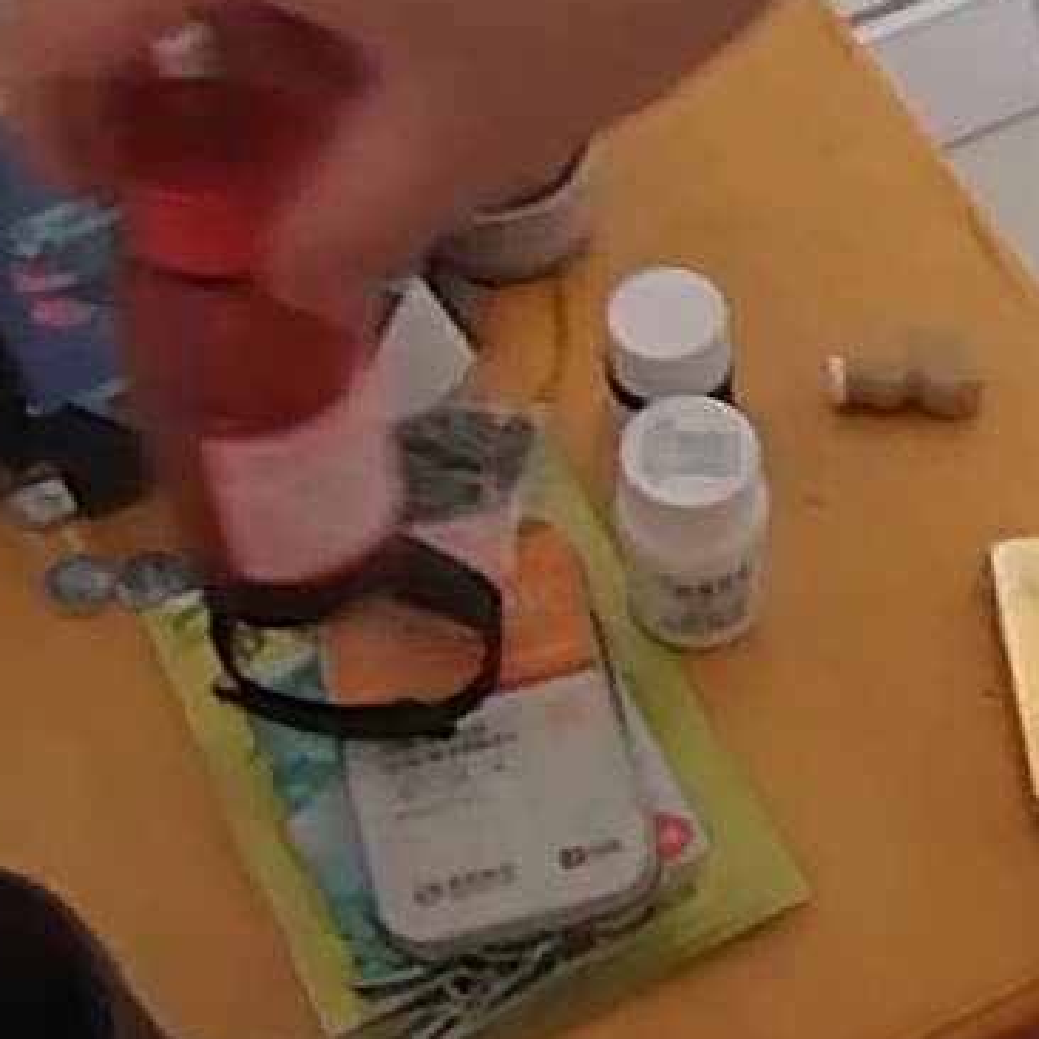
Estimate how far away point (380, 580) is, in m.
0.455
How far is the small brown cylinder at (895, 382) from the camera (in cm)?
53.0
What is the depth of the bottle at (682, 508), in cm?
48.1
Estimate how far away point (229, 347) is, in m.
0.321
